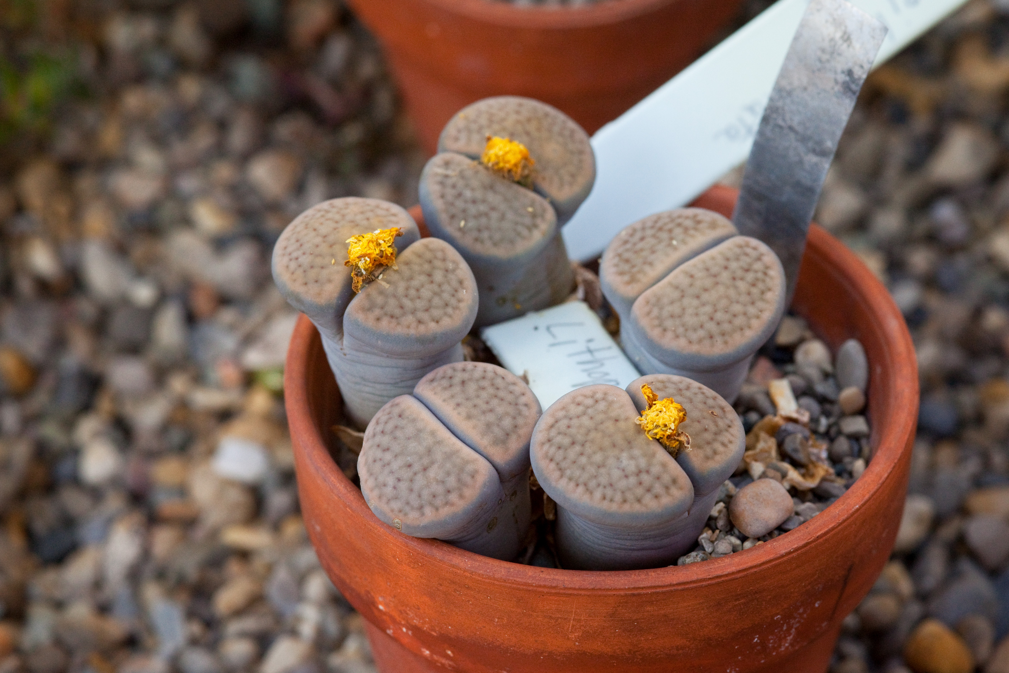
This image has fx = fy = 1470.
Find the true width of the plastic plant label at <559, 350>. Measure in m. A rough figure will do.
0.02 meters.
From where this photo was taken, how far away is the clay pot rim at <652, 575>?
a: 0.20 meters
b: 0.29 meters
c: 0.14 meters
a
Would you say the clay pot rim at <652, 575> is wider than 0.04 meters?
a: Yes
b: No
a
